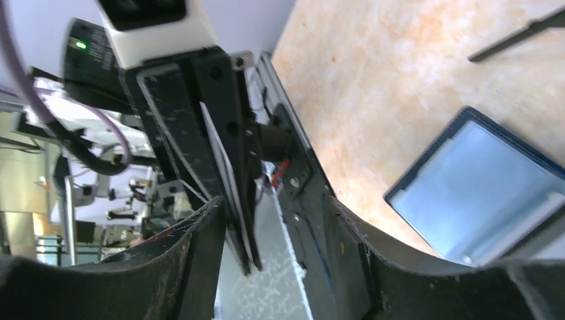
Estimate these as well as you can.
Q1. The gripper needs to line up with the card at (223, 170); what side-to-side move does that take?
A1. 1.2in left.

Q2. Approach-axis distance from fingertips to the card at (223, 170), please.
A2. 0.9in.

